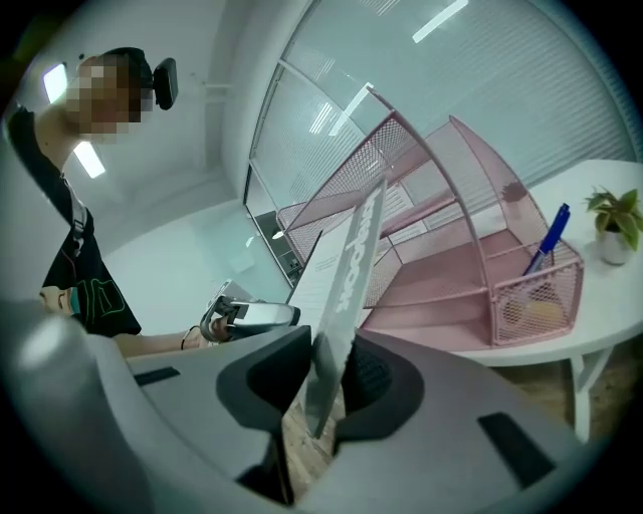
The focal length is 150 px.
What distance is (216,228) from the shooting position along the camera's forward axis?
1.958 meters

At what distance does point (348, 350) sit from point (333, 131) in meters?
0.992

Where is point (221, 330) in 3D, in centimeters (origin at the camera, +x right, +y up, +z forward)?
(-13.0, -9.9, 16.2)

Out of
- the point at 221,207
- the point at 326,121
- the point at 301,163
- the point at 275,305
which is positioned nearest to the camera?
the point at 275,305

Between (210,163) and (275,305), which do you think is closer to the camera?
(275,305)

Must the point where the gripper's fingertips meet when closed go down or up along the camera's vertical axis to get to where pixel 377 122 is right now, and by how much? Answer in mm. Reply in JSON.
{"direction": "up", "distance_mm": 659}

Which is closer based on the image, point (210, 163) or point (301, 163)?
point (301, 163)

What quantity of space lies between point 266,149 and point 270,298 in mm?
1792

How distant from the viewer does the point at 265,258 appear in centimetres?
212.5

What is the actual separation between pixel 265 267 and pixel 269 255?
0.190 metres

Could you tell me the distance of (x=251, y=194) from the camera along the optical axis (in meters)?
2.050

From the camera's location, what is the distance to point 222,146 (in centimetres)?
191.9

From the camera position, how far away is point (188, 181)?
194.5 centimetres

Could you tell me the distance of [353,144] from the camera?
0.684 metres

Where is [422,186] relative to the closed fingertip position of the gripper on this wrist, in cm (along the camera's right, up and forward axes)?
(45.1, 35.5, 46.2)

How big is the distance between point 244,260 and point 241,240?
30.9cm

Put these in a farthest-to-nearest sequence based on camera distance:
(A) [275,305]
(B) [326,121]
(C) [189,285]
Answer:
(C) [189,285] → (B) [326,121] → (A) [275,305]

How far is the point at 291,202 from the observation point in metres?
1.287

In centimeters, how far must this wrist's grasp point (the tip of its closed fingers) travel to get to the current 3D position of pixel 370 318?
22.7

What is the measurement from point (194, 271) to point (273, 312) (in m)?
2.292

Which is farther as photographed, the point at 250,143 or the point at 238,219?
the point at 238,219

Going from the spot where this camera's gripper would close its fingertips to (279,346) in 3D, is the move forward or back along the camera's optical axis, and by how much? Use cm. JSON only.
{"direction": "back", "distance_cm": 3.3}

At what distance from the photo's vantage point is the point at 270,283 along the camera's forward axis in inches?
80.64

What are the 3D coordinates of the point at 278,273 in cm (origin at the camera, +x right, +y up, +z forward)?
(-62.7, -28.0, 213.8)

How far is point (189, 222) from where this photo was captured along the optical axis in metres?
1.813

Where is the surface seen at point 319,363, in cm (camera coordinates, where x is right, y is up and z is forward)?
(-0.2, -8.0, 9.7)

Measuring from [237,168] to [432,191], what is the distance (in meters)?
2.262
